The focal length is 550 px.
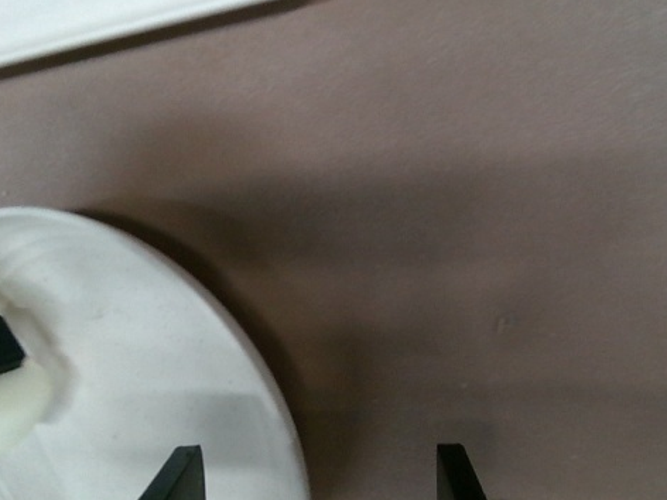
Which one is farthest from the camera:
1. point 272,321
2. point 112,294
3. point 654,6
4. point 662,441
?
point 112,294

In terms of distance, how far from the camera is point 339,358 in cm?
18.2

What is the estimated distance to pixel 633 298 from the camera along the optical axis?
0.468ft

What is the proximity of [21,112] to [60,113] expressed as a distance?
0.065ft

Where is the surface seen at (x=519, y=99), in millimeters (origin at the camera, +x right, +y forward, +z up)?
(49, 144, 40)

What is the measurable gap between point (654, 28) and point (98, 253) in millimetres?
188

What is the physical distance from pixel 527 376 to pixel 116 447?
0.571 feet

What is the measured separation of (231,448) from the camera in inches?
8.12

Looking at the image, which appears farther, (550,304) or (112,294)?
(112,294)

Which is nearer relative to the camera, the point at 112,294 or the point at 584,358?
the point at 584,358

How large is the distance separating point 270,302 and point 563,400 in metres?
0.098

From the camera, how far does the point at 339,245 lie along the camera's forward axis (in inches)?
6.82

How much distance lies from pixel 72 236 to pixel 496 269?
14.9 cm

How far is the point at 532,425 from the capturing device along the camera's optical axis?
6.36 inches

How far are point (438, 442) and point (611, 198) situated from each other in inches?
3.64

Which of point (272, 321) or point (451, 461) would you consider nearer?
point (451, 461)

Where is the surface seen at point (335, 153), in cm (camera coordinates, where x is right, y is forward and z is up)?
(0.1, 16.7, 2.9)

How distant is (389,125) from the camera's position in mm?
159

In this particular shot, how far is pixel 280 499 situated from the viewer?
0.196 metres

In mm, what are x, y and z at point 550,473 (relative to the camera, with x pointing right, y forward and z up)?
(67, 162, -69)

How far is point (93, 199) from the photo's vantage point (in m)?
0.210

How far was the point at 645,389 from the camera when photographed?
14.6 cm

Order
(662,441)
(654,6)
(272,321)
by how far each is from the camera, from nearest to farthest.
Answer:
(654,6), (662,441), (272,321)
